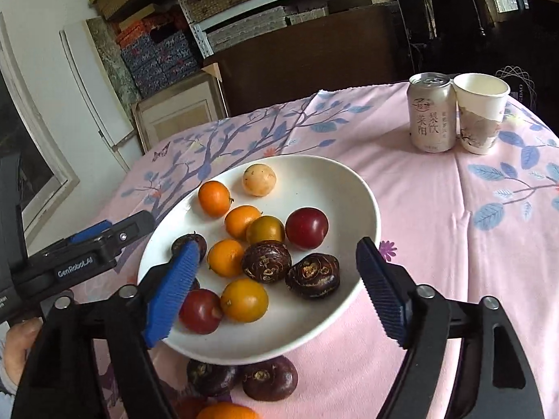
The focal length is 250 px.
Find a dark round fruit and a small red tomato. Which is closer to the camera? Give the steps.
Dark round fruit: pixel (266, 263), depth ≈ 19.7 cm
Small red tomato: pixel (200, 312), depth ≈ 16.9 cm
Depths: 16.9 < 19.7
Closer: small red tomato
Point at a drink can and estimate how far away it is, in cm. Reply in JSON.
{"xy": [431, 97], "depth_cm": 23.4}
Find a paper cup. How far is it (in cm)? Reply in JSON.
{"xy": [481, 95], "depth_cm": 18.8}
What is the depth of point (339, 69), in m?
0.976
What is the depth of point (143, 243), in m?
0.331
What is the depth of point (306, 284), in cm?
17.5
